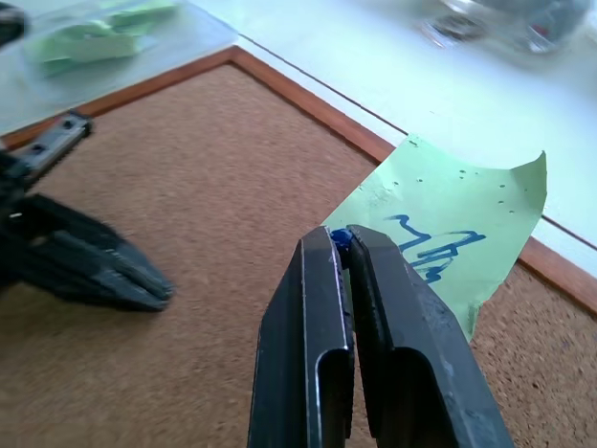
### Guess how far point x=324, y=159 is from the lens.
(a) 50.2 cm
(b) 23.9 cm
b

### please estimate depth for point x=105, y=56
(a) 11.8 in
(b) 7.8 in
a

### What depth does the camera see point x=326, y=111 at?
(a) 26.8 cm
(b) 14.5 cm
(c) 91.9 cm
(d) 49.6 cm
a

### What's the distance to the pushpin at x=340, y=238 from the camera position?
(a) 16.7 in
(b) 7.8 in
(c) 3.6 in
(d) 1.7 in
c

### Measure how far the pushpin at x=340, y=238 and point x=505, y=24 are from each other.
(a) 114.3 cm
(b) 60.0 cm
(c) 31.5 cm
c

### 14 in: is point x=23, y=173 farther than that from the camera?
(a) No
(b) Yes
a

